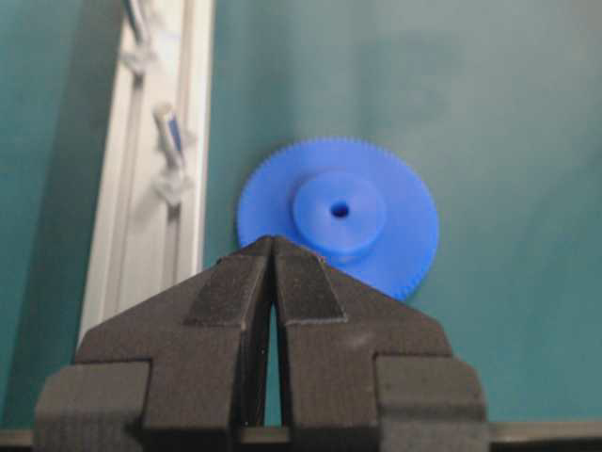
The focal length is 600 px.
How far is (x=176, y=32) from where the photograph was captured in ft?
1.42

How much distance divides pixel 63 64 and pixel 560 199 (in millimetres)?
385

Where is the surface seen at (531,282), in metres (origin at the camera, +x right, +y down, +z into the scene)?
(0.158, 0.040, 0.391)

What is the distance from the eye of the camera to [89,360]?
0.294 feet

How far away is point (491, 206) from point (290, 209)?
0.14 metres

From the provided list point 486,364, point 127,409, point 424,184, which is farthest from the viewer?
point 424,184

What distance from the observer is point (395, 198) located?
1.333 ft

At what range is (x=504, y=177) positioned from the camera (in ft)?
1.41

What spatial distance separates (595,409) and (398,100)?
250mm

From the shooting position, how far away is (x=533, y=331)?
14.76 inches

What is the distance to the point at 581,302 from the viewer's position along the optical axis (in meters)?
0.39

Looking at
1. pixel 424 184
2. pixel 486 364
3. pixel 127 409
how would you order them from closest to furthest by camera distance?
pixel 127 409 < pixel 486 364 < pixel 424 184

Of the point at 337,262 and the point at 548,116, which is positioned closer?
the point at 337,262

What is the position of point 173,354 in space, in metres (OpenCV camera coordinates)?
(-0.018, 0.020, 0.091)

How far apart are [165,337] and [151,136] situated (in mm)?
322

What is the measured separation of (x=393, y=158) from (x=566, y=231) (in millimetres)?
128

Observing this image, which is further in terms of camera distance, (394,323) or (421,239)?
(421,239)

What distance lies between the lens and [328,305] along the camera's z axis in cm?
10.7

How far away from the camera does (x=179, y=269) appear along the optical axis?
1.215 feet

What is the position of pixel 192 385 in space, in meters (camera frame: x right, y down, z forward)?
(-0.015, 0.024, 0.089)

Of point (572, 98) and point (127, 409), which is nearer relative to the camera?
point (127, 409)

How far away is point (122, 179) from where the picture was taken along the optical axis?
385 mm

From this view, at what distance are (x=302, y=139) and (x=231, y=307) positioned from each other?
0.34 metres
